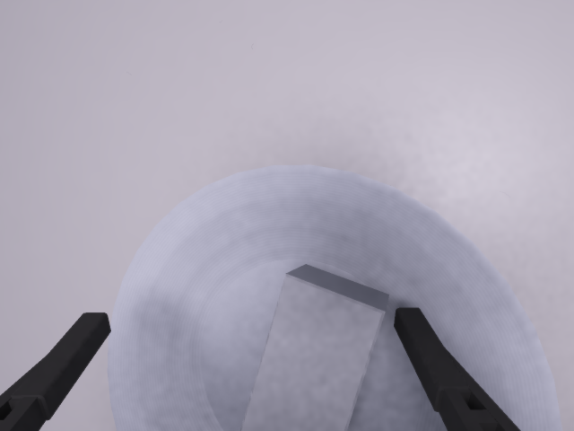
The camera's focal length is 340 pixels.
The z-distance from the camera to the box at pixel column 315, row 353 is 11.4cm.
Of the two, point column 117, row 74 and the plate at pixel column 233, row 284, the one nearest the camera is the plate at pixel column 233, row 284.
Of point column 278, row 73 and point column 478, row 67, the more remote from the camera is point column 278, row 73.
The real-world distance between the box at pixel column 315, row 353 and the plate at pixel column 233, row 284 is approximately 5.6cm.
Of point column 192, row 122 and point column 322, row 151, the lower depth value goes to point column 322, row 151.
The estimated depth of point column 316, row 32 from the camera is 14.8cm.
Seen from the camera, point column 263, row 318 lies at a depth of 15.1cm.
